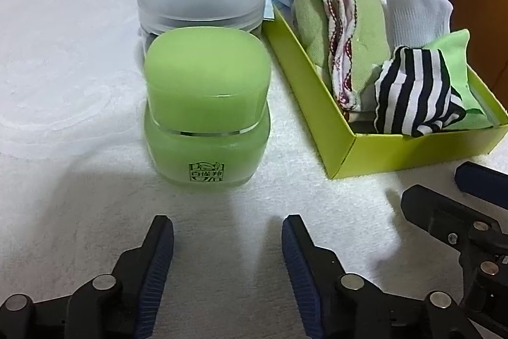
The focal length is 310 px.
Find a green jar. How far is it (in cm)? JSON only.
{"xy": [206, 104], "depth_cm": 10.1}
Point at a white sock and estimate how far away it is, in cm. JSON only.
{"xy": [415, 10], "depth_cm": 16.9}
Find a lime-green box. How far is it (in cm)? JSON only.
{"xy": [415, 154], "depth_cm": 14.5}
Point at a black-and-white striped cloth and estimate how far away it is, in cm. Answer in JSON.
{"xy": [413, 92], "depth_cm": 13.4}
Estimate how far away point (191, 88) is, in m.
0.101
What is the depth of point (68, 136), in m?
0.157
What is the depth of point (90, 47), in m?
0.216
